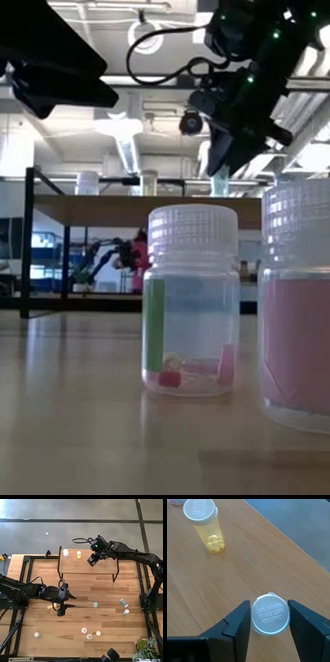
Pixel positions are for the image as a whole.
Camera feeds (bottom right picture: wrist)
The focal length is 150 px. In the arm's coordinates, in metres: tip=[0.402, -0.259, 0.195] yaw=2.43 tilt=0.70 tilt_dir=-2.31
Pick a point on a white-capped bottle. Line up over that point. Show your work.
White-capped bottle: pixel (270, 615)
Going straight down, the gripper lands at: (271, 605)
Offset right in the image ≈ -0.001 m
Offset up in the image ≈ -0.008 m
Image right, in the arm's axes = (cos(yaw), sin(yaw)) = (cos(2.43), sin(2.43)) = (-0.757, 0.653)
Image up, in the arm's axes = (-sin(yaw), cos(yaw)) = (-0.653, -0.757)
Move = offset right × image right + offset up × image up = -0.001 × (-0.757, 0.653) + (-0.008) × (-0.653, -0.757) = (0.006, 0.005) m
New position = tip + move = (0.402, -0.259) + (0.006, 0.005) = (0.408, -0.254) m
Distance to move = √(0.006² + 0.005²) = 0.008 m
Lined up before the move (within 0.02 m)? 0.008 < 0.02, so yes
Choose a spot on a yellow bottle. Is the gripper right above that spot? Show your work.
Yellow bottle: pixel (210, 530)
Going straight down, the gripper lands at: (271, 605)
Offset right in the image ≈ -0.056 m
Offset up in the image ≈ 0.076 m
Image right, in the arm's axes = (cos(yaw), sin(yaw)) = (cos(2.43), sin(2.43)) = (-0.757, 0.653)
Image up, in the arm's axes = (-sin(yaw), cos(yaw)) = (-0.653, -0.757)
Move = offset right × image right + offset up × image up = -0.056 × (-0.757, 0.653) + 0.076 × (-0.653, -0.757) = (-0.007, -0.094) m
New position = tip + move = (0.402, -0.259) + (-0.007, -0.094) = (0.395, -0.353) m
Distance to move = √((-0.007)² + (-0.094)²) = 0.094 m
Lined up (within 0.02 m)? 0.094 ≥ 0.02, so no
